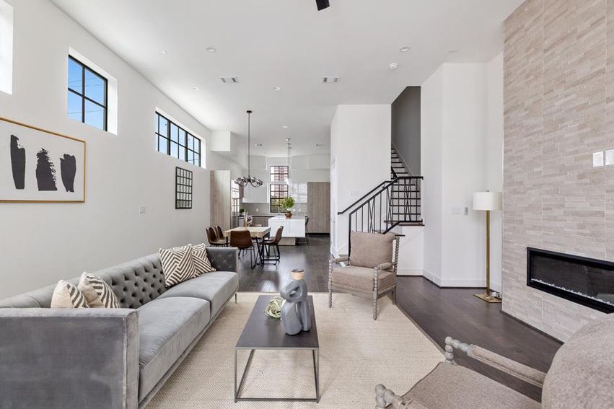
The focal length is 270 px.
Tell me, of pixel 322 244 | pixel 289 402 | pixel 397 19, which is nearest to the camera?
pixel 289 402

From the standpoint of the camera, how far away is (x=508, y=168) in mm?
3201

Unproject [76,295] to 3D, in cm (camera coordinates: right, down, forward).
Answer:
(-139, 55, 156)

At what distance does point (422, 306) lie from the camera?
135 inches

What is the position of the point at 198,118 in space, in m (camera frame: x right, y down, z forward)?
(-2.80, -2.20, 6.81)

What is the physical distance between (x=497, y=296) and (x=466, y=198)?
58.4 inches

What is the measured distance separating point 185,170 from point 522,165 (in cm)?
622

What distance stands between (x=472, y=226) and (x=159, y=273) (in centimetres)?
446

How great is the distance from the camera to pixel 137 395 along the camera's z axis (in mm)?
1401

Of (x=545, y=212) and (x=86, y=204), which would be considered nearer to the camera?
(x=545, y=212)

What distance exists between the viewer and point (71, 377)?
1.31m

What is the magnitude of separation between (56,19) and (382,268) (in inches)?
186

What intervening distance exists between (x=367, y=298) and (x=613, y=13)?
352 centimetres

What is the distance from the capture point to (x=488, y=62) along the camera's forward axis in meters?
4.23

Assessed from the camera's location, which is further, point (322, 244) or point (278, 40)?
point (322, 244)

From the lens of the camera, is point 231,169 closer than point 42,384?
No

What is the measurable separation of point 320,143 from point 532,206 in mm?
7278

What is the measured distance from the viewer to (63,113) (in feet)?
9.97

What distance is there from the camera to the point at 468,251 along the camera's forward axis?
4.25 metres

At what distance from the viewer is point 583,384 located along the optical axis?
2.26 feet

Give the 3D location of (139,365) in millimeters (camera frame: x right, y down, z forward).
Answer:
(-931, 895, 1441)

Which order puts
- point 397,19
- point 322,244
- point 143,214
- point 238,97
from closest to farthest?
point 397,19 < point 143,214 < point 238,97 < point 322,244

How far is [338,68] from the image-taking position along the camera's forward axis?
13.9ft
